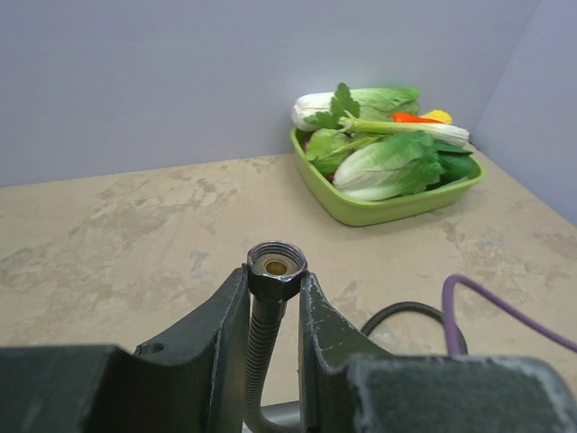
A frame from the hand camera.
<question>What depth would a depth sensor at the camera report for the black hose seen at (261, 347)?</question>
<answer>149 mm</answer>
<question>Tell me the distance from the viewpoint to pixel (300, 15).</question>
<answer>609 mm</answer>
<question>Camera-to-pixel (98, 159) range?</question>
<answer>647 mm</answer>
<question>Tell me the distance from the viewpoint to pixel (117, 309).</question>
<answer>473 mm</answer>
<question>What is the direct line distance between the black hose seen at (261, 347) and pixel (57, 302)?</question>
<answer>446 mm</answer>
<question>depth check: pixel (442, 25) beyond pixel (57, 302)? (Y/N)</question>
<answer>Y</answer>
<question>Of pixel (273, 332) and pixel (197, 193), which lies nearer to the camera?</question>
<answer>pixel (273, 332)</answer>
